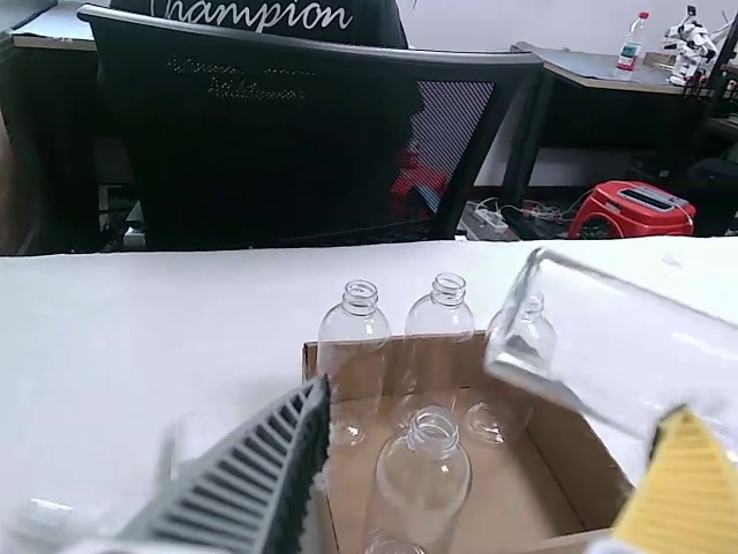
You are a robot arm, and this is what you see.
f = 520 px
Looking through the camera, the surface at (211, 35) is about 56.6 cm away.
